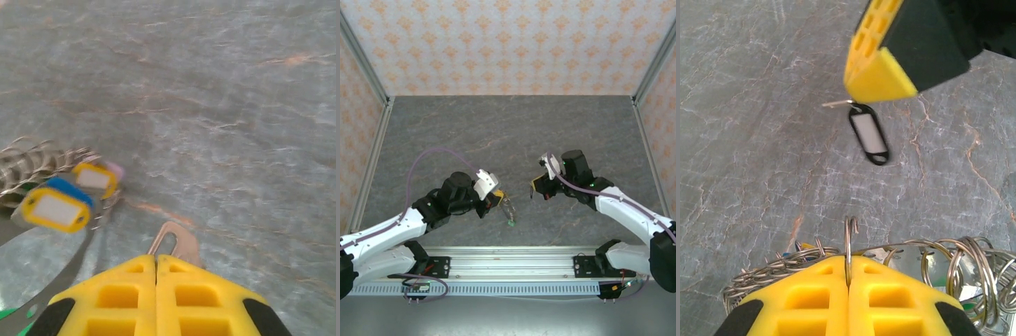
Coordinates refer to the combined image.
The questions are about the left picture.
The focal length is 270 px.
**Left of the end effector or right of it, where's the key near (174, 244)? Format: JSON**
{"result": "right"}

